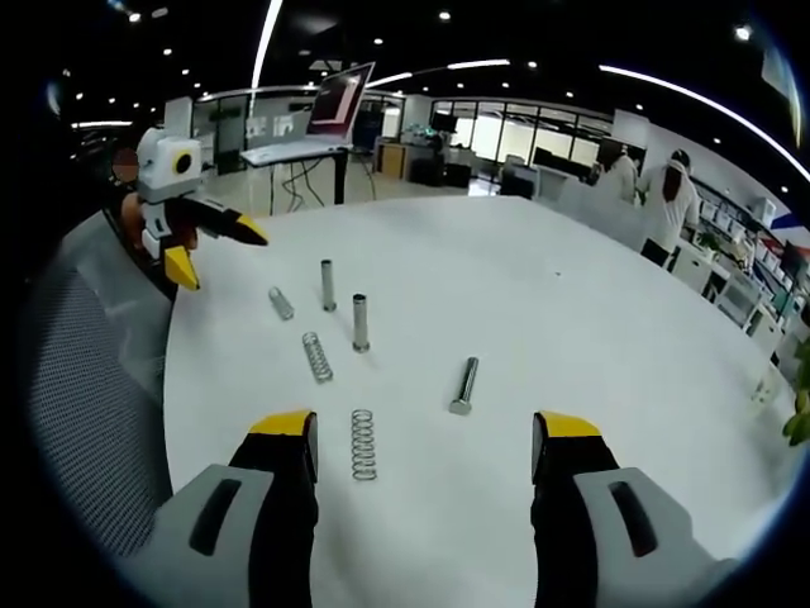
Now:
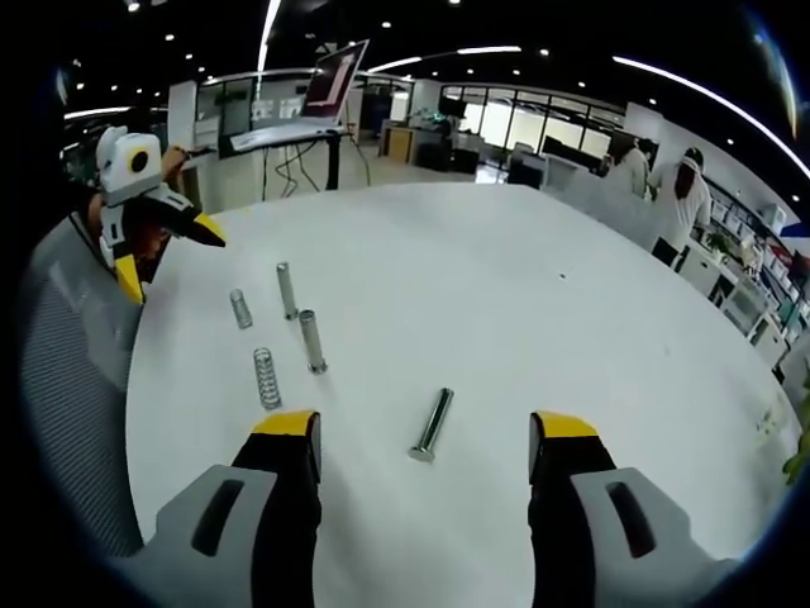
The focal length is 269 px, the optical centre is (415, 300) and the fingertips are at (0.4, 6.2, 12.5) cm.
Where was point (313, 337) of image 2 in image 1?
[362, 318]
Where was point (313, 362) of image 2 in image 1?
[358, 343]
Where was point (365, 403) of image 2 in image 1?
[405, 373]
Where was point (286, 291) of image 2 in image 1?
[327, 285]
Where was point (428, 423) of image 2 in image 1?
[461, 383]
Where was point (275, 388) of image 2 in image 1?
[325, 365]
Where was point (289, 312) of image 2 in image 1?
[326, 304]
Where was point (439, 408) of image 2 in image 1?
[469, 371]
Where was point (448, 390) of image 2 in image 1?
[474, 358]
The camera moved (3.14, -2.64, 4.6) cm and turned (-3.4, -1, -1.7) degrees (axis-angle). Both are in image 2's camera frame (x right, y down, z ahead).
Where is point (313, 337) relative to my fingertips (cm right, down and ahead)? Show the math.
Same point in image 1: (362, 318)
Lens distortion: too large to triangulate
Depth ≈ 17.9 cm
Right of the camera ≈ -7.2 cm
Down from the camera ≈ 2.6 cm
Offset = (right, down, depth) - fingertips = (-7.2, 2.6, 17.9) - (0.4, 6.2, 12.5) = (-7.6, -3.6, 5.4) cm
Between the fingers? no
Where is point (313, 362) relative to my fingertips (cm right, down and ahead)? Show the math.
Same point in image 1: (358, 343)
Lens distortion: too large to triangulate
Depth ≈ 19.5 cm
Right of the camera ≈ -8.0 cm
Down from the camera ≈ 4.9 cm
Offset = (right, down, depth) - fingertips = (-8.0, 4.9, 19.5) - (0.4, 6.2, 12.5) = (-8.4, -1.3, 7.0) cm
Between the fingers? no
